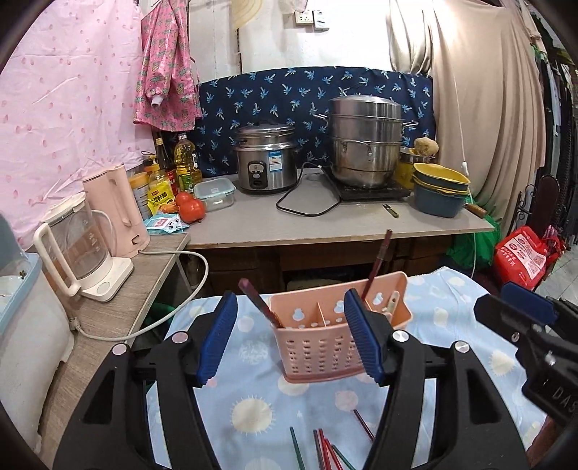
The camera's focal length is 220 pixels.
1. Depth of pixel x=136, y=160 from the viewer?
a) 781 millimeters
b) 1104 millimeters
a
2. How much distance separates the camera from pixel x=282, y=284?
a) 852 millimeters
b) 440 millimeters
a
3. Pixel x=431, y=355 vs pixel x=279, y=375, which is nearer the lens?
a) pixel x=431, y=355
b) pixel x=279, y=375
a
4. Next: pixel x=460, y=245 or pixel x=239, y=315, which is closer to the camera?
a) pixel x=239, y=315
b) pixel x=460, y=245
a
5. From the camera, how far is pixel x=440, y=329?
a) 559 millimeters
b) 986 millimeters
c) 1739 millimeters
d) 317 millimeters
d
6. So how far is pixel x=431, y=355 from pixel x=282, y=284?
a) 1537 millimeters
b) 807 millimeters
b
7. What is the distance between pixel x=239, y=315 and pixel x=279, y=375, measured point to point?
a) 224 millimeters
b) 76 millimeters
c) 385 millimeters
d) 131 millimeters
d
